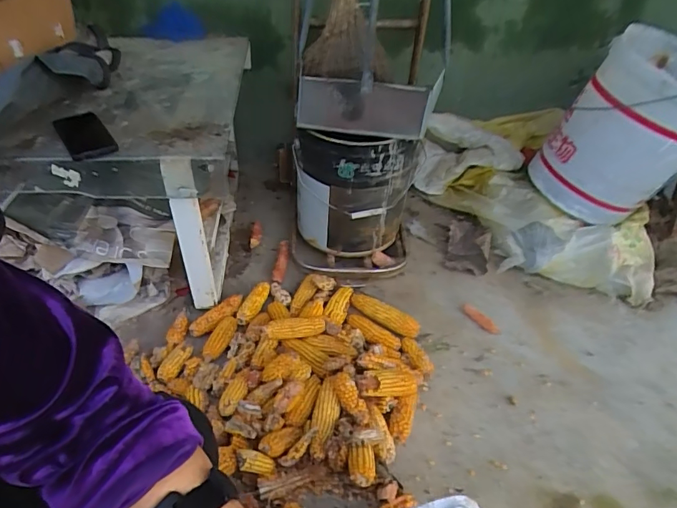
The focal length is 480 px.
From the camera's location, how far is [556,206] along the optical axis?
4.199 ft

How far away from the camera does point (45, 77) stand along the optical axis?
2.887ft

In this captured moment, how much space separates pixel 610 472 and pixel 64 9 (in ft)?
4.92

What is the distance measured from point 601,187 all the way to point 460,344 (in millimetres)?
515

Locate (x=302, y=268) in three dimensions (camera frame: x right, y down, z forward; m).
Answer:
(-0.098, 0.038, 1.237)

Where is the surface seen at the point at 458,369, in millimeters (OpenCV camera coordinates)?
(257, 252, 1070)

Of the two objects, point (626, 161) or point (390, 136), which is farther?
point (626, 161)

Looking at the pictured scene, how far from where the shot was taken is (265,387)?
0.92m

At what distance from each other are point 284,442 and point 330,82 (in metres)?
0.69

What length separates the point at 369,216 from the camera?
1.17 m

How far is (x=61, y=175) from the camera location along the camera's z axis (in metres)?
0.82

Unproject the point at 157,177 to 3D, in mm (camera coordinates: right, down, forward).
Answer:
(-333, -140, 842)

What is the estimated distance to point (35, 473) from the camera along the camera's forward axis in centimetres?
28.6

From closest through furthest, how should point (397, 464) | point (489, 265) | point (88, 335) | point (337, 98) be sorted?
point (88, 335) → point (397, 464) → point (337, 98) → point (489, 265)

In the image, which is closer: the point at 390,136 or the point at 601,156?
the point at 390,136

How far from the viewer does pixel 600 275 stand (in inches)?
49.94

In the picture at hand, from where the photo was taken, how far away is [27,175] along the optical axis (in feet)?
2.84

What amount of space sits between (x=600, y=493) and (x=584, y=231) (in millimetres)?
630

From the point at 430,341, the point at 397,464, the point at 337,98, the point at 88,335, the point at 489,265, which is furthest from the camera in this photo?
the point at 489,265

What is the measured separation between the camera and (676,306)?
1295mm

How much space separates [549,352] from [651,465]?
27.0cm

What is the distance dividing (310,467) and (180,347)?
36.9 centimetres

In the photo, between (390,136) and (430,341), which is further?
(430,341)
